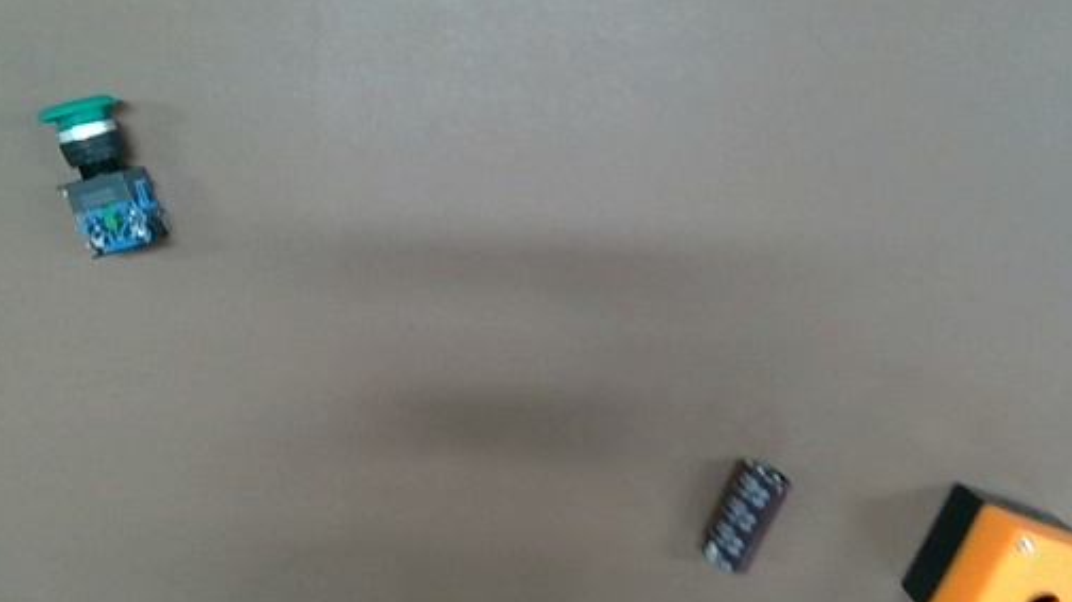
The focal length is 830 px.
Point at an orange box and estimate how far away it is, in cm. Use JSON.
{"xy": [1017, 586], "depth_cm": 44.8}
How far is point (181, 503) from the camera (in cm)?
49.7
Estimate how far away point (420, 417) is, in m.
0.484
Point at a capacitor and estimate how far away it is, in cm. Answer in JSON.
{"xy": [747, 513], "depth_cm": 47.5}
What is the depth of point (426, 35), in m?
0.428
